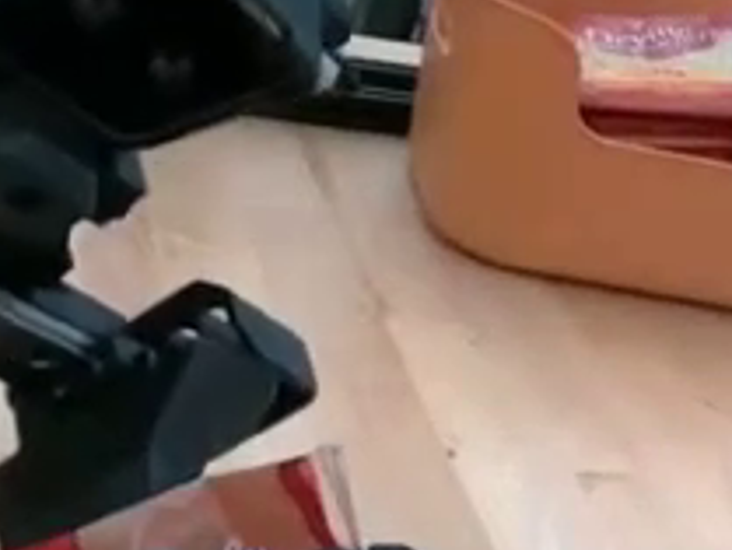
Q: Which would the camera see as farther away: point (656, 523) or point (201, 225)?
A: Point (201, 225).
Q: Which would the camera see as farther away: point (281, 222) or point (12, 446)?
A: Point (281, 222).
Q: Which would the camera see as farther away: point (471, 513) or point (274, 502)?
A: Point (471, 513).
Q: Report the depth value at point (257, 225). In mm, please. No need to be exact.
A: About 516 mm.
Q: Measure the straight-line distance from point (274, 502) to point (656, 523). In mm, please. No need to be exact.
A: About 306 mm.
